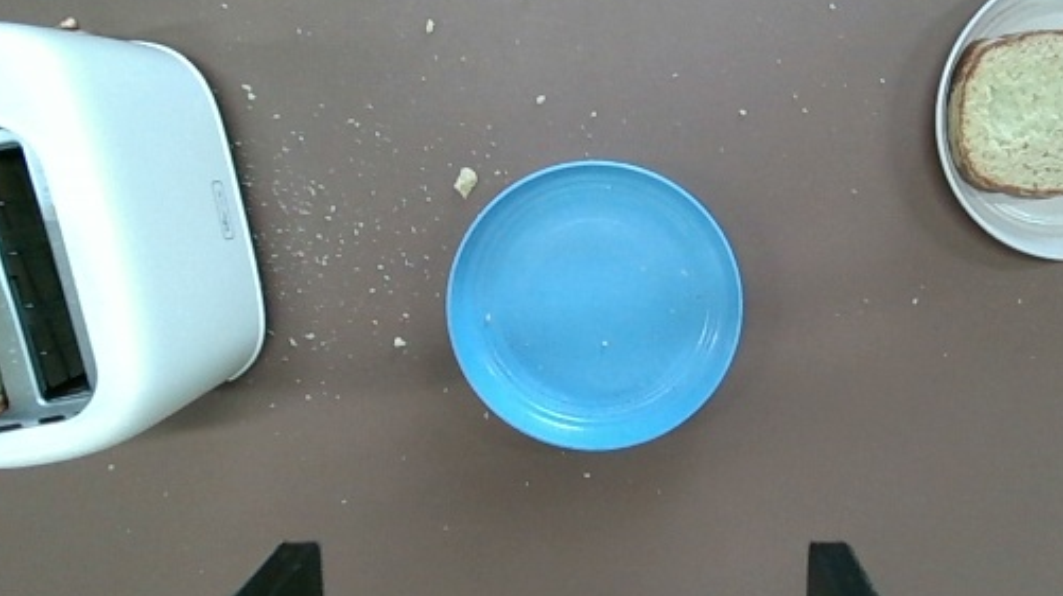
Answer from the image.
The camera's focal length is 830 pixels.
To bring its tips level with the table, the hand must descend 410 mm.
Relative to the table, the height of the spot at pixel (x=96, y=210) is 158 mm.
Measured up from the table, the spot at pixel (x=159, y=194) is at 114 mm.
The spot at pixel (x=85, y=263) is 162 mm above the table.
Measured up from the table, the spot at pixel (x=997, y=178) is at 23 mm.
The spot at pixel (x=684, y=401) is 17 mm above the table.
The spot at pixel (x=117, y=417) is 161 mm above the table.
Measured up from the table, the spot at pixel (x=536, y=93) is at 0 mm.
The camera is 564 mm above the table.
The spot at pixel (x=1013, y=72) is 23 mm above the table.
